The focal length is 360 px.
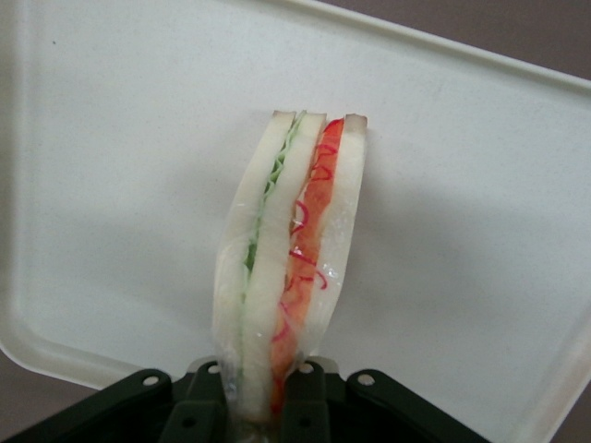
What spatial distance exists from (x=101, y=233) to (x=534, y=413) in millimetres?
306

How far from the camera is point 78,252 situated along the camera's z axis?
23.1 cm

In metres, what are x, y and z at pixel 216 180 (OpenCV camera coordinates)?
(-0.047, -0.027, 0.209)

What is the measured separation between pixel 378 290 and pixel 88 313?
0.641 ft

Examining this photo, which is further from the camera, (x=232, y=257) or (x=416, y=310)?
(x=416, y=310)

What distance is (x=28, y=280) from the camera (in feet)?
0.787

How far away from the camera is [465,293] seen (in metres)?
0.216

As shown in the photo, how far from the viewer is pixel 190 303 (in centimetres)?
23.5

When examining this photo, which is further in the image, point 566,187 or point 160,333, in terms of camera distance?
point 160,333

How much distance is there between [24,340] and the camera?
25.3 cm

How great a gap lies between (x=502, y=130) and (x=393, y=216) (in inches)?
2.82

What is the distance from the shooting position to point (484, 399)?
236mm

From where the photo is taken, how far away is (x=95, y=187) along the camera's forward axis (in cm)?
21.6

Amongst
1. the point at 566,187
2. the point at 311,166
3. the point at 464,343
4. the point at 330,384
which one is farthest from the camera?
the point at 464,343

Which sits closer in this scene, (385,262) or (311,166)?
(311,166)

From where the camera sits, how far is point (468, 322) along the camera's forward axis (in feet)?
0.726

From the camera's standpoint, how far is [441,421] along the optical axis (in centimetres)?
9.2

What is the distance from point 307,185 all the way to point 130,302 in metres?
0.166

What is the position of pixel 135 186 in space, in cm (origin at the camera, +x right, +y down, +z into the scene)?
(-9.8, -2.4, 21.4)

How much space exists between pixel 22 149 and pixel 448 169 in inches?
9.77

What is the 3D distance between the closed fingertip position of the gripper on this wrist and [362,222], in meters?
0.086

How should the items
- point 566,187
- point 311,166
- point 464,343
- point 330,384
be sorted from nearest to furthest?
point 330,384
point 311,166
point 566,187
point 464,343

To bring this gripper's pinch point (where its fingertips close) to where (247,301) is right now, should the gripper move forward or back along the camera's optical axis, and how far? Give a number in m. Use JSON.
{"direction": "back", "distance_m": 0.047}

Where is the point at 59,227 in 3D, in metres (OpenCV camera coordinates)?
(-0.152, 0.001, 0.226)

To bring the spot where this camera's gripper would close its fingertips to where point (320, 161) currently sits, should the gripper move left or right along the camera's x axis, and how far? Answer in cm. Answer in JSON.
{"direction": "right", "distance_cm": 2.1}

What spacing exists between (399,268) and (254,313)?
0.409ft

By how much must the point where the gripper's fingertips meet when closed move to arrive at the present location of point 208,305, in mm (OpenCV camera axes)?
(-47, 0, 70)
